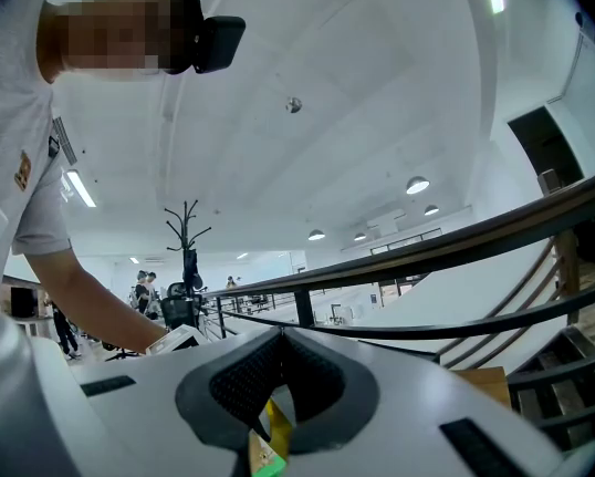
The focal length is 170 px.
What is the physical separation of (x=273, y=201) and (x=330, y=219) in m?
2.947

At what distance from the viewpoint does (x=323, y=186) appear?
18.443 ft

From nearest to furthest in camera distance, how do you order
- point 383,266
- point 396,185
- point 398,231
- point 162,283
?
point 383,266 < point 162,283 < point 396,185 < point 398,231

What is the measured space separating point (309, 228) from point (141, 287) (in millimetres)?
6598

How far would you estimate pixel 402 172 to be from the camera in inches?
207.75

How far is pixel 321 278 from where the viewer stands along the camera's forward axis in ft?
2.245

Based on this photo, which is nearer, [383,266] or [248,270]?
[383,266]

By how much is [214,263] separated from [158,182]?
3.452 metres

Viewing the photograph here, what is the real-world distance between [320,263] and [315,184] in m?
3.779

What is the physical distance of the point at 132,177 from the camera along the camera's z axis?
2772 millimetres

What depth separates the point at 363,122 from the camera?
10.947 feet

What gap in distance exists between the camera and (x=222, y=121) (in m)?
2.642

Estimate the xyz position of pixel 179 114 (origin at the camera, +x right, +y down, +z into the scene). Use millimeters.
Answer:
(-2019, -2245, 2145)

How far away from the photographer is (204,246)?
5.042m

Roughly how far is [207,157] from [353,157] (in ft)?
12.712

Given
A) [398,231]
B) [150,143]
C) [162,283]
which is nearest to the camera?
[150,143]

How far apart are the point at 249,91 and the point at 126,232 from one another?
5.221 m

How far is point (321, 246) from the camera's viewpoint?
311.08 inches

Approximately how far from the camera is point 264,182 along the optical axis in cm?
480.0

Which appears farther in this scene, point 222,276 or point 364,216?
point 364,216

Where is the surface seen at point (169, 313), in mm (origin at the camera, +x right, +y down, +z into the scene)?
(-1669, 993, 1702)

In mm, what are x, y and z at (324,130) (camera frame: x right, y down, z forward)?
(654, -2467, 3450)

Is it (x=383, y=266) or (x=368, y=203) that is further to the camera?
(x=368, y=203)
